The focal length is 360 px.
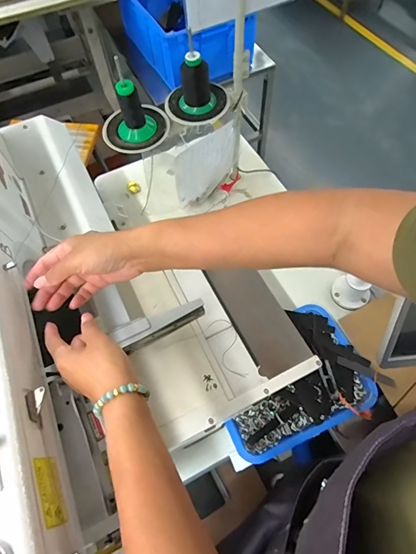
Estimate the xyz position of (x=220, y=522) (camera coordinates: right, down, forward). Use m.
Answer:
(0.037, 0.721, 1.060)

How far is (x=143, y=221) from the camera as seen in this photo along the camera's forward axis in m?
0.899

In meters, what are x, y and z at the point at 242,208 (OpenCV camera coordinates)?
(0.036, -0.071, 0.377)

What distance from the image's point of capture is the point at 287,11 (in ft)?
7.575

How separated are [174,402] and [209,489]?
27.40 inches

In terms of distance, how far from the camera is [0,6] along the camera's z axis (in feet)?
4.105

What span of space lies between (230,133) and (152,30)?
741 mm

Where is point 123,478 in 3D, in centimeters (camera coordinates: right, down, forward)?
(-6.9, 16.6, 29.7)

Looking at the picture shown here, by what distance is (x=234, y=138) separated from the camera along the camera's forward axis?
82.5cm

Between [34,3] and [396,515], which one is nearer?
[396,515]

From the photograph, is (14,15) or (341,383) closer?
(341,383)

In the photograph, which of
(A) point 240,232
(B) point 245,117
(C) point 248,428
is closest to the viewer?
(A) point 240,232

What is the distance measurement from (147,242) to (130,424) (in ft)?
0.601

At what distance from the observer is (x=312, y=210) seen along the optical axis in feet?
1.142

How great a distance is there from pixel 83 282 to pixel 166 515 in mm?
280

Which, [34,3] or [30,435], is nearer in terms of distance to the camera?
[30,435]

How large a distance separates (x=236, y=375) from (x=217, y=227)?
1.014ft

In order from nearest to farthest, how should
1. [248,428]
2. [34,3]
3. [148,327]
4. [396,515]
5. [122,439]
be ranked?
1. [396,515]
2. [122,439]
3. [148,327]
4. [248,428]
5. [34,3]

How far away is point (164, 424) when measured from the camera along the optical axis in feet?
1.827

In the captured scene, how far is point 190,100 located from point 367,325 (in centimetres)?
54.8

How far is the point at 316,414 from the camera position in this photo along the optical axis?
0.653 m

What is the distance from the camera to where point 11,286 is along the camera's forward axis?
0.443m

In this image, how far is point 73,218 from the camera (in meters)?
0.636
